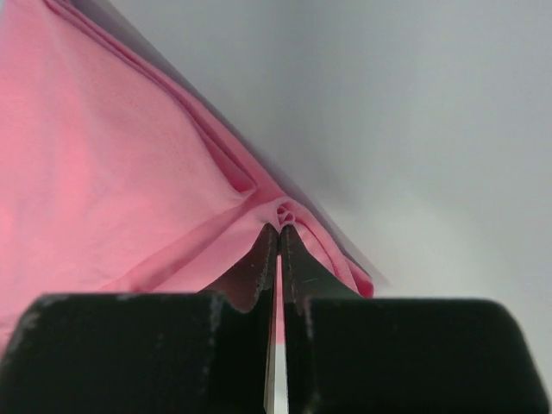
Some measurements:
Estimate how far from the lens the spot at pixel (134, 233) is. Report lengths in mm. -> Roughly 208 millimeters.
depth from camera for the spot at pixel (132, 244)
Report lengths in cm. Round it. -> Around 21 centimeters.
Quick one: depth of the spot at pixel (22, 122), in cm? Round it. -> 18 centimeters from the camera.
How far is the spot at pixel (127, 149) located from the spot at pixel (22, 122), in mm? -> approx 62 millimeters
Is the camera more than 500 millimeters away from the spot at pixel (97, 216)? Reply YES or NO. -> NO.
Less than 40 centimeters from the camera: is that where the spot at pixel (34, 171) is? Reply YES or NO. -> YES.
